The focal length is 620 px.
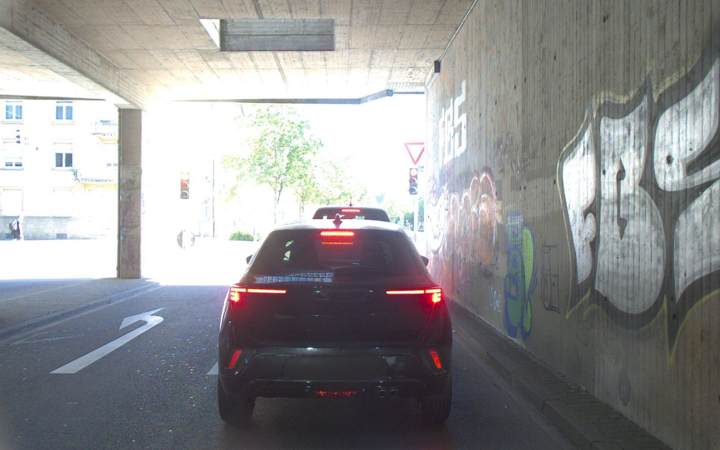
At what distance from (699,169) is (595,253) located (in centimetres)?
172

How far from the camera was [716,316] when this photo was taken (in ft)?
12.1

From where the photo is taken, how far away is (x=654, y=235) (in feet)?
14.4

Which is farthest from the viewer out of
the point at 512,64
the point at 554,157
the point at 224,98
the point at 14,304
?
the point at 224,98

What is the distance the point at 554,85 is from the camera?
642 cm

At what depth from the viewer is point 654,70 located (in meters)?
4.37

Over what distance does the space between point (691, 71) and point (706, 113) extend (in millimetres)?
300

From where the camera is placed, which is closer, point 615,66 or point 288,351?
point 288,351

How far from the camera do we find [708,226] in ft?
12.3

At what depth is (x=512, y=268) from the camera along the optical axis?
7.99 meters

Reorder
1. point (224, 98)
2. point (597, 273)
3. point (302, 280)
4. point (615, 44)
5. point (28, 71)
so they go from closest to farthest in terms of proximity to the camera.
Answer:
point (302, 280) → point (615, 44) → point (597, 273) → point (28, 71) → point (224, 98)

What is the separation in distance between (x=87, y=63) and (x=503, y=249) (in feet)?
28.6

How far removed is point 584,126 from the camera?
5652 millimetres

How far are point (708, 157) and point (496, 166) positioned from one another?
513 cm

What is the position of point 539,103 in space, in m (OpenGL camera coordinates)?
(2.02, 1.31, -6.95)

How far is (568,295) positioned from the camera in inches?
237

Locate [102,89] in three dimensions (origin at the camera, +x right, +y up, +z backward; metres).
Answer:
(-5.44, 2.72, -13.12)

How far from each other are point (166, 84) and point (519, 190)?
1061cm

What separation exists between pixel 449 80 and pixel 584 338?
8.00m

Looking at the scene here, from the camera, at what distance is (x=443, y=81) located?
530 inches

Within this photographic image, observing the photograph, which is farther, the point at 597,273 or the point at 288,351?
the point at 597,273

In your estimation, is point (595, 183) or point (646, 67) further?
point (595, 183)

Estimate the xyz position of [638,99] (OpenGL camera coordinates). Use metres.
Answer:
(2.10, 0.90, -4.64)
